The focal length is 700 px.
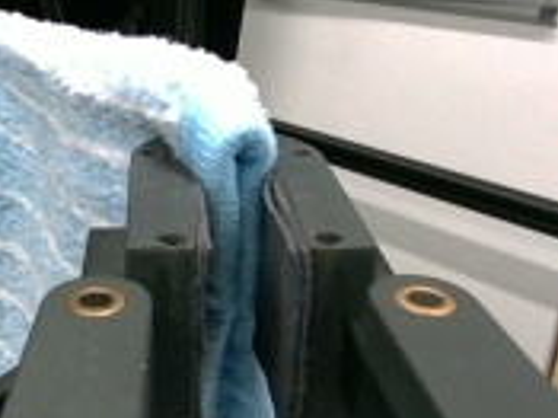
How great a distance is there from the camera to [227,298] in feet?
0.319

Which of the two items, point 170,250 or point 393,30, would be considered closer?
point 170,250

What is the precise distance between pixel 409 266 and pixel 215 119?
1447 millimetres

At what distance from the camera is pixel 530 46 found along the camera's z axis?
48.63 inches

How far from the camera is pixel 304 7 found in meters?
1.463

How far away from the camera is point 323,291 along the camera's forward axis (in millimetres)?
81

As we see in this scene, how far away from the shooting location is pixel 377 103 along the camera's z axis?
142.8 cm

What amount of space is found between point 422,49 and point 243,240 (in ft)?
4.310

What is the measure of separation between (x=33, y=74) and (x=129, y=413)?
4.58 inches

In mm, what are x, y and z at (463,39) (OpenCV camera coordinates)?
(327, -306, 1295)

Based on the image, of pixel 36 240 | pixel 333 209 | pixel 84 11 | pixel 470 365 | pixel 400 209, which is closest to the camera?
pixel 470 365

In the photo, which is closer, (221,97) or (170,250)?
(170,250)

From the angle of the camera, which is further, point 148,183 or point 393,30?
point 393,30

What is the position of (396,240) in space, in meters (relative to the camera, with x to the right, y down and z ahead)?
(0.237, 0.063, 1.510)

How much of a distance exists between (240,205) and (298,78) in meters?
1.452

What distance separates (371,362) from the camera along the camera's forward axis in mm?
73

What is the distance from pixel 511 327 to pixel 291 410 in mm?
1412

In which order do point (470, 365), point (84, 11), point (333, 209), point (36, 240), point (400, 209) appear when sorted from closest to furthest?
point (470, 365), point (333, 209), point (36, 240), point (84, 11), point (400, 209)

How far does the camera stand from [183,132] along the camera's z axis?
96 mm

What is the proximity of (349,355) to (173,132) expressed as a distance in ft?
0.130

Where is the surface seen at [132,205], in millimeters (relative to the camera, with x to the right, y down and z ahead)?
(-18, 0, 85)

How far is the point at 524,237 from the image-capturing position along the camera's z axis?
135.4cm

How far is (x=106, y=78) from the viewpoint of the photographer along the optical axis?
0.121 metres
